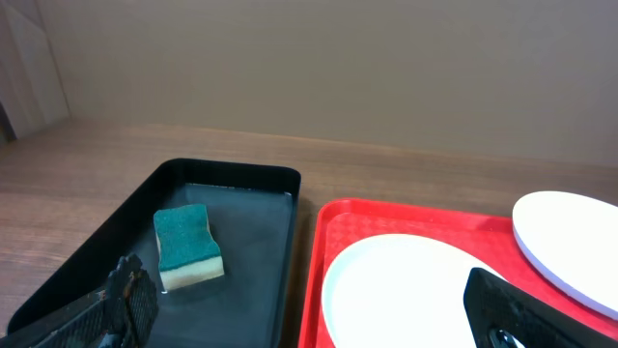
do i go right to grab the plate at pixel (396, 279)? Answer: Yes
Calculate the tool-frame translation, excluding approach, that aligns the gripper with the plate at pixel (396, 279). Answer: Right: 8.7 cm and down: 16.2 cm
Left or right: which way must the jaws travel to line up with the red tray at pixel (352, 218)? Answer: Right
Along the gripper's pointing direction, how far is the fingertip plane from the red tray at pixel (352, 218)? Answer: Approx. 26.3 cm
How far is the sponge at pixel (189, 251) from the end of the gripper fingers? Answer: Approx. 22.7 cm
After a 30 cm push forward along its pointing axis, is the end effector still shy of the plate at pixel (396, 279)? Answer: No
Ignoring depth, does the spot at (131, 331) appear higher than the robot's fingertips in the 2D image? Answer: No
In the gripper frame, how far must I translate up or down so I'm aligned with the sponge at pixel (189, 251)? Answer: Down: 11.9 cm
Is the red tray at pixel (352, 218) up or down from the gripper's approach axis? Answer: Down
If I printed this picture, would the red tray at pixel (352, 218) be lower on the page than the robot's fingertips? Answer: No
